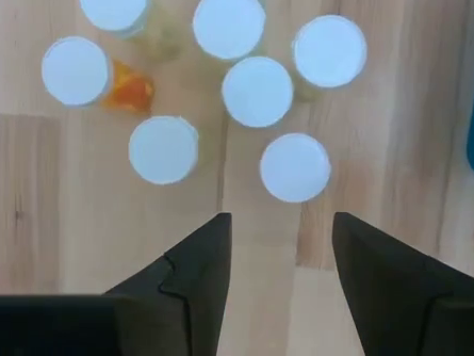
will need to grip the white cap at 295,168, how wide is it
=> I'd put it at 2.6 centimeters.
